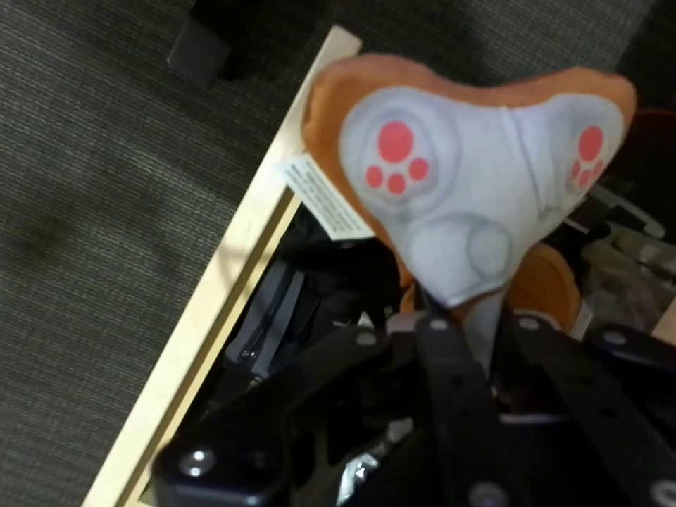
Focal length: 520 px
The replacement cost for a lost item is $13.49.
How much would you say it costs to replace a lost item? Replacing a lost item costs $13.49.
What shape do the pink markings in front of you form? Paw prints
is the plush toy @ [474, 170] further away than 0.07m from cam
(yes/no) Yes
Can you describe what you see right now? An orange and white plush toy is at my black gripper, above a wooden-edged box of dark, cluttered items on a grey textured floor.
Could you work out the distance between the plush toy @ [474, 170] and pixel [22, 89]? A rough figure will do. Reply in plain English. A straight line from the plush toy @ [474, 170] to pixel [22, 89] would be 1.03m long.
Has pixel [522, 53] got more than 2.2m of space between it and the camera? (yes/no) No
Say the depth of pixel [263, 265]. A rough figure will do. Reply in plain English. Looking through the camera, pixel [263, 265] is about 0.34m away.
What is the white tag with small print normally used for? Giving product or care information
